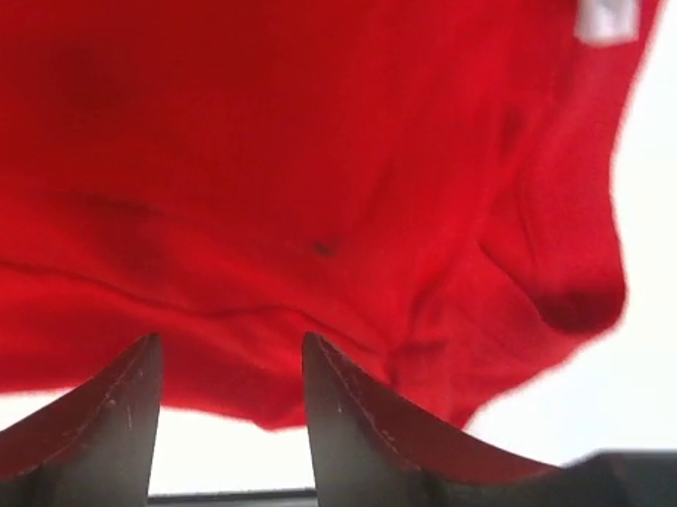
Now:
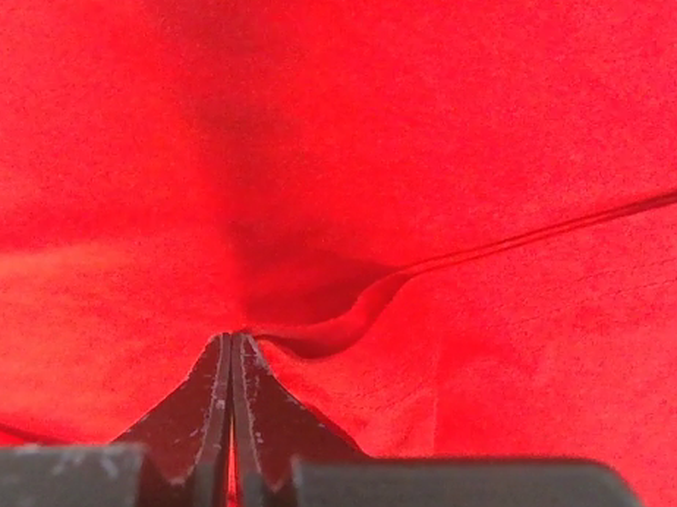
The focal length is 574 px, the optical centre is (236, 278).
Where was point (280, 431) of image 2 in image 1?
on the gripper
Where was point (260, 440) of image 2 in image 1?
on the gripper
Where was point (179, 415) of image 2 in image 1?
on the gripper
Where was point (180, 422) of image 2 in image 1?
on the gripper
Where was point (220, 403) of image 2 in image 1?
on the gripper
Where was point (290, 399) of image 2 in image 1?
on the gripper
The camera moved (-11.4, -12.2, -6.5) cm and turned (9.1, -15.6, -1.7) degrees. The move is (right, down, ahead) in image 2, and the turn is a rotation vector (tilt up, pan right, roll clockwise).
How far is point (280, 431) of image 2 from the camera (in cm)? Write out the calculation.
Match in image 1: it moves with the camera, so can't triangulate
Estimated depth: about 8.4 cm
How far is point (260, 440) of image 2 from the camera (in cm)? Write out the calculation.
Match in image 1: it moves with the camera, so can't triangulate
Estimated depth: about 8.2 cm
